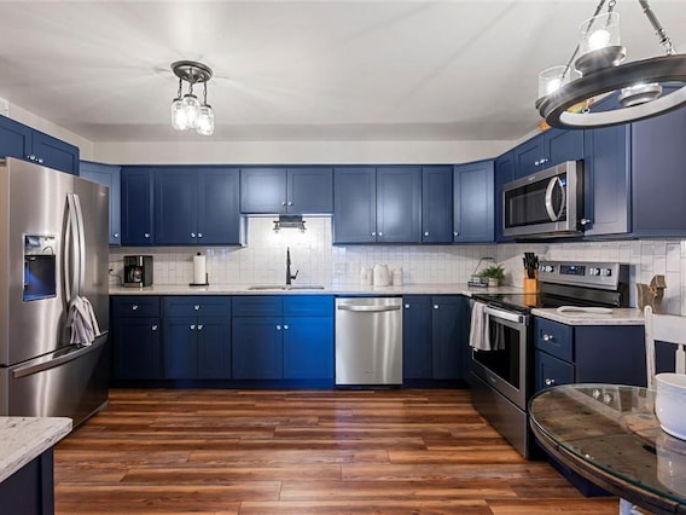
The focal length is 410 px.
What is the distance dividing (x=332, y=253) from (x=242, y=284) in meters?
1.00

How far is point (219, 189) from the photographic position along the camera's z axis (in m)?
3.98

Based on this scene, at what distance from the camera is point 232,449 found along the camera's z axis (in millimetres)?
2553

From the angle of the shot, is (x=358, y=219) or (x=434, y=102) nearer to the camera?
(x=434, y=102)

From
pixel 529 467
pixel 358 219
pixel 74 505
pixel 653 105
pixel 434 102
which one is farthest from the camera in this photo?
pixel 358 219

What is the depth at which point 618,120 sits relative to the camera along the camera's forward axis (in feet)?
4.41

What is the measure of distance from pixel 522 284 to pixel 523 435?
5.86ft

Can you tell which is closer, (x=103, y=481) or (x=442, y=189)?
(x=103, y=481)

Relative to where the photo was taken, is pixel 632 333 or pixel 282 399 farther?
pixel 282 399

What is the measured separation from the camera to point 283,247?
14.0 ft

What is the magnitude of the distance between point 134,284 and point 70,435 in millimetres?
1596

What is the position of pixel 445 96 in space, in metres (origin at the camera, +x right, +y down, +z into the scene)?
(0.74, -1.18, 3.03)

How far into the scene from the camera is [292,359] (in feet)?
12.1

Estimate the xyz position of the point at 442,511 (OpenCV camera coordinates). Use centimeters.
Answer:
(47, 120, 196)

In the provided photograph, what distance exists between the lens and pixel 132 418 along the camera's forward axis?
9.87 ft

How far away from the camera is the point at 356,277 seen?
4.30 meters

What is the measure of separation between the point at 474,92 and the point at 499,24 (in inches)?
35.0

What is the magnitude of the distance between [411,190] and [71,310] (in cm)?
299

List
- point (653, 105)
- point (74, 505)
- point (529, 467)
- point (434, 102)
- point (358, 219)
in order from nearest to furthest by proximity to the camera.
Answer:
point (653, 105) → point (74, 505) → point (529, 467) → point (434, 102) → point (358, 219)

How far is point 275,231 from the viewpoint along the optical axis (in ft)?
13.9

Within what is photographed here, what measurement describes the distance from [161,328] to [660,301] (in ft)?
11.9

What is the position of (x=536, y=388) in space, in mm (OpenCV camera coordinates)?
(1161, 786, 2498)

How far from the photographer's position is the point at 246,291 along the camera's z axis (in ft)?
12.0
